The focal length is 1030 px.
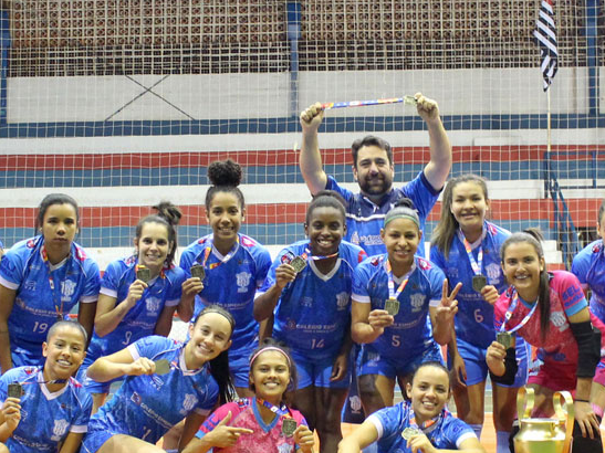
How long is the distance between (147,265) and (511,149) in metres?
16.1

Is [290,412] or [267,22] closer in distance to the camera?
[290,412]

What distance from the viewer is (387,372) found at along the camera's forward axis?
18.3 feet

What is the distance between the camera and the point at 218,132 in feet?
70.2

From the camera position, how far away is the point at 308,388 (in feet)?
18.2

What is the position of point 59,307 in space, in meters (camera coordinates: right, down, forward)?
(-1.33, 0.45, 5.60)

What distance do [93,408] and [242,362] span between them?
0.86 meters

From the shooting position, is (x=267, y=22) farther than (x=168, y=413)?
Yes

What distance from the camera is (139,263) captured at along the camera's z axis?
5.70m

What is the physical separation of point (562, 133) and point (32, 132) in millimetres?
10866

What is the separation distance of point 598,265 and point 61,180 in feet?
53.3

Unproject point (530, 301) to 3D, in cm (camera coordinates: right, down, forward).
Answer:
(117, 38, 528)

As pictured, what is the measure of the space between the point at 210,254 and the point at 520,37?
53.8 ft

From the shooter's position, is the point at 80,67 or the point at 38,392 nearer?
the point at 38,392

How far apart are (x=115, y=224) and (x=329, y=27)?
5914 millimetres

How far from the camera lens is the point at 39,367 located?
5.32m

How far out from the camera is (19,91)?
21.8 meters

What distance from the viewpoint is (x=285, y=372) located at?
16.3ft

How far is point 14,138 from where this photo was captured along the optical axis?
69.6 feet

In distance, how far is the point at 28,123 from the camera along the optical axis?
21540mm

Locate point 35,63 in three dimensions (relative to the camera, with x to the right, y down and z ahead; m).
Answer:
(-5.57, -3.40, 21.61)
